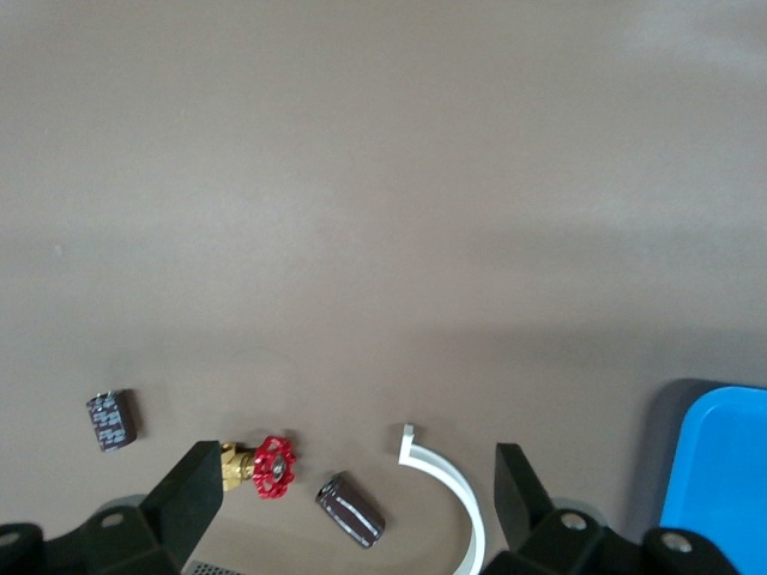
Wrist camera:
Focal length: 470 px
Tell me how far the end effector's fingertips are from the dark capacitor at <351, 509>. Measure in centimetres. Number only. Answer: 27.1
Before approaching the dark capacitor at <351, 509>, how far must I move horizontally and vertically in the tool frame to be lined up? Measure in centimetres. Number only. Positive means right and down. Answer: (-2.1, 14.7)
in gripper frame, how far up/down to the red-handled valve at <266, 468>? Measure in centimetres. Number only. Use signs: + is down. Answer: 10.1
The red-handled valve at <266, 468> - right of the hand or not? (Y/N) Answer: N
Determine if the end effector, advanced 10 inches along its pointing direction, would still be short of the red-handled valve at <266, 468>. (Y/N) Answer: N
